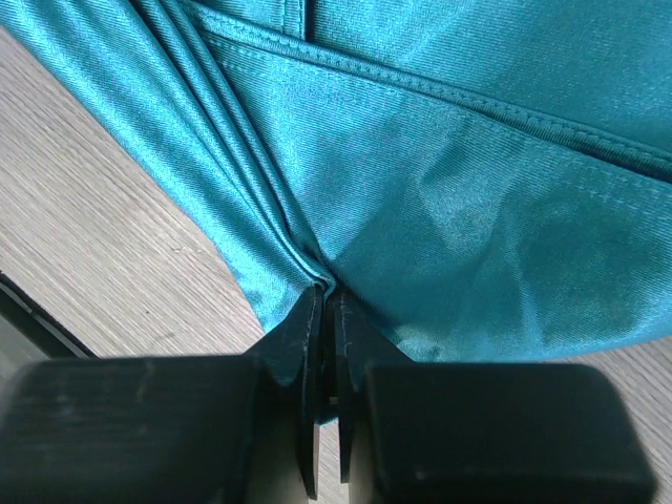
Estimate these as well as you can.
Question: Distance of the spot at pixel (216, 173) from the lens? No need to be exact.
Answer: That's 15 cm.

Question: Is the spot at pixel (253, 210) or is the spot at pixel (95, 290) the farther one from the camera?
Answer: That's the spot at pixel (95, 290).

Question: hey which is further back, the spot at pixel (583, 249) or the spot at pixel (45, 297)
Answer: The spot at pixel (45, 297), I'd say.

